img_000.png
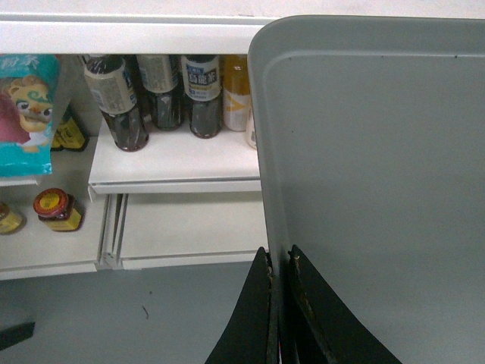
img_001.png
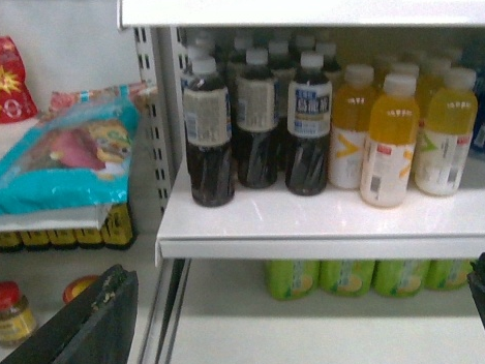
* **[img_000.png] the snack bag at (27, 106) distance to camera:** 50.5 centimetres
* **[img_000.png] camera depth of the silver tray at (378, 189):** 12.1 centimetres
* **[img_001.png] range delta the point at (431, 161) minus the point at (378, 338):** -11.8 centimetres
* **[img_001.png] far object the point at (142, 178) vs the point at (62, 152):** The point at (142, 178)
